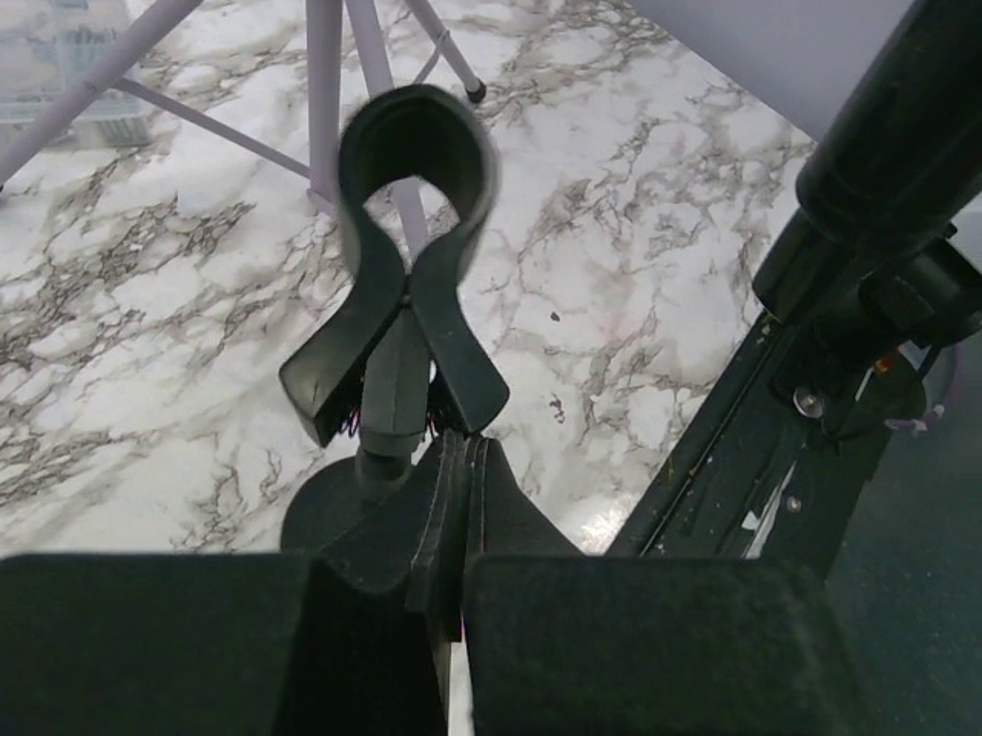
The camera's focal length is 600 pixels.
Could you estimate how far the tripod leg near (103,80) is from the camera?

33.7 cm

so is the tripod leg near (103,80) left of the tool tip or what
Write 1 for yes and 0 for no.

1

